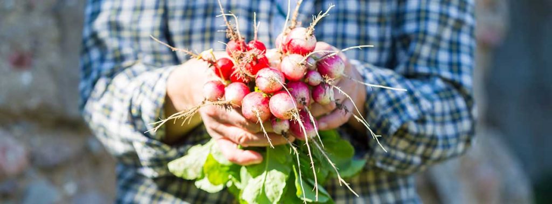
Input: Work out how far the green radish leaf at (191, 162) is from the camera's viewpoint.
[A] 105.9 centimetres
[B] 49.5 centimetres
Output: A
